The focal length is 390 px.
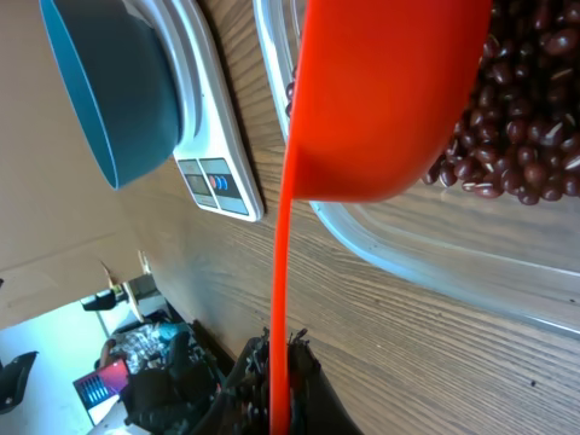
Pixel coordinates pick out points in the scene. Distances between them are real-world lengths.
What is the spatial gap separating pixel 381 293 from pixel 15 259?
1051mm

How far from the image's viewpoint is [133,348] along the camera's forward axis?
350.5 cm

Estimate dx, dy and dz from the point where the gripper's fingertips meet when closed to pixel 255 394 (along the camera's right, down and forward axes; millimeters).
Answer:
(-5, -5, -29)

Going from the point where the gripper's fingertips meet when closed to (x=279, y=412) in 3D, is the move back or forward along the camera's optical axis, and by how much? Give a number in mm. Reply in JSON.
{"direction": "back", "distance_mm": 29}

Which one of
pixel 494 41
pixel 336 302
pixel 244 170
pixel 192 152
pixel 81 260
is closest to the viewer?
pixel 494 41

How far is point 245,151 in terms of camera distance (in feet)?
1.11

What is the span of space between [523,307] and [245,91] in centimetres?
23.3

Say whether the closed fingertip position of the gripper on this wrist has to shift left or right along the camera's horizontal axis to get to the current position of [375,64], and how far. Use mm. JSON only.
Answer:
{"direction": "right", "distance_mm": 19}

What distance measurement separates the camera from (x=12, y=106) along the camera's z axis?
3.063 feet

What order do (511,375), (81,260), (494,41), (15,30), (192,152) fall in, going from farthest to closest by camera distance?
(81,260) → (15,30) → (192,152) → (511,375) → (494,41)

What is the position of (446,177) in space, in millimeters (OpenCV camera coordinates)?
(52, -14, 131)

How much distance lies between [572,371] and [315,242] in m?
0.17

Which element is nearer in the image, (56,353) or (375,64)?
(375,64)

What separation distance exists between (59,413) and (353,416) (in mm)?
3879

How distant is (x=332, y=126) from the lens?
0.09 metres

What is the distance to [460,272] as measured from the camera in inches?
7.46

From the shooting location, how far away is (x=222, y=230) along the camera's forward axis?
46.9 cm

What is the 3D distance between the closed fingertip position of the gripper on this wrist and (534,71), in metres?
0.10

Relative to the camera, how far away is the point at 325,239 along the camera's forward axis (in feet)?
0.93

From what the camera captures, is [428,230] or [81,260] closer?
[428,230]

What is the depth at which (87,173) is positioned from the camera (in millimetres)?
1044

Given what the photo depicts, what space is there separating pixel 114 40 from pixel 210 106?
81mm

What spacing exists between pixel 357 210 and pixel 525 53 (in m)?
0.14

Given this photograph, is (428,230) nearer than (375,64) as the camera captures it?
No

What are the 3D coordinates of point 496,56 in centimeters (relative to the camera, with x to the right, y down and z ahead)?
(6.0, -4.7, 11.4)

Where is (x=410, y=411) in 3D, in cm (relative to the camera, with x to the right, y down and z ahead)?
(8.3, 13.4, 27.0)

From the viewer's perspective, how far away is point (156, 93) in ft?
0.96
